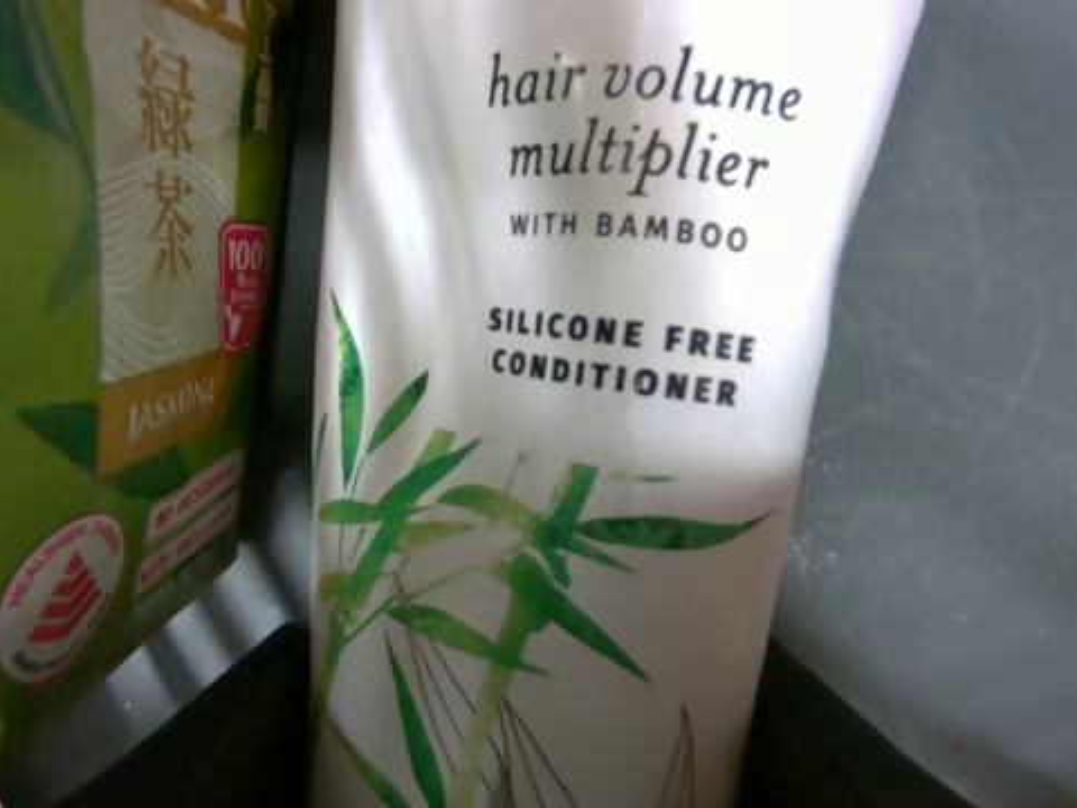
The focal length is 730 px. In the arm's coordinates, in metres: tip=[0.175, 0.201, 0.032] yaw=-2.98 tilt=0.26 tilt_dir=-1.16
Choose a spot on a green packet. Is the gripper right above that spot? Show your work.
Green packet: pixel (34, 142)
Spot straight below the gripper: (502, 613)
Offset right in the image: about -0.032 m
Offset up in the image: about 0.060 m
Image right, in the arm's axes = (cos(yaw), sin(yaw)) = (cos(-2.98), sin(-2.98)) = (-0.987, -0.161)
Image up, in the arm's axes = (-sin(yaw), cos(yaw)) = (0.161, -0.987)
Move = offset right * image right + offset up * image up = -0.032 * (-0.987, -0.161) + 0.060 * (0.161, -0.987) = (0.041, -0.054) m
New position = tip + move = (0.175, 0.201) + (0.041, -0.054) = (0.216, 0.147) m
Distance to move = sqrt(0.041^2 + (-0.054)^2) = 0.068 m
Lined up (within 0.02 m)? 0.068 >= 0.02, so no
